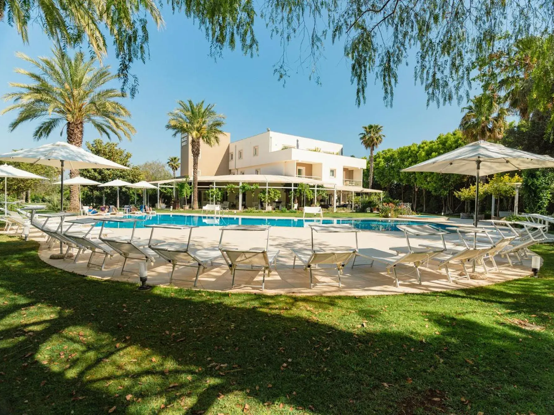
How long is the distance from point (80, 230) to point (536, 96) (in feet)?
34.0

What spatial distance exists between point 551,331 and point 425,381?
221 cm

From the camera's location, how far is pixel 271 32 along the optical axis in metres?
4.47

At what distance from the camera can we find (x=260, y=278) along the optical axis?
5.59 metres

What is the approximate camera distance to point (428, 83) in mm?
4722

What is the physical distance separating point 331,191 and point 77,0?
105ft

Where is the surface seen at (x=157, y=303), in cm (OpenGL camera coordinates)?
(-167, -136, -420)

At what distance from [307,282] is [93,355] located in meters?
3.40

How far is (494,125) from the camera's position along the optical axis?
2195 centimetres

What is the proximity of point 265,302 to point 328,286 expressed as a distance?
4.49 ft

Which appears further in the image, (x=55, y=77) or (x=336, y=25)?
(x=55, y=77)

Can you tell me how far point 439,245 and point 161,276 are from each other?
8.36 meters

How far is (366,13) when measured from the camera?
15.3 feet

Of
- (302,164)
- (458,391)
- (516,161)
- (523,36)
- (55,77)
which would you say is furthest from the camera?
(302,164)

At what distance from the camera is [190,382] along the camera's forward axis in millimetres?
2493

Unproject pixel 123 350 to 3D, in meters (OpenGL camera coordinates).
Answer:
(-1.51, -1.41, -2.95)

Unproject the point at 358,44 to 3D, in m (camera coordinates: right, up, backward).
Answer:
(1.31, 2.62, -4.76)

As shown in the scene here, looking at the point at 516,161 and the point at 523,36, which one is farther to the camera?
the point at 516,161

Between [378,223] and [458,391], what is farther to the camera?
[378,223]

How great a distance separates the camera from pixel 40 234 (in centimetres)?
1060

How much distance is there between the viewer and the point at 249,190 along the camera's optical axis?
32633 millimetres

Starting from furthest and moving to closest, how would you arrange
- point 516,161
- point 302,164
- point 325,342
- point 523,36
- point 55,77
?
1. point 302,164
2. point 55,77
3. point 516,161
4. point 523,36
5. point 325,342

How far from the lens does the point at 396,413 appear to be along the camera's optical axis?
215 cm
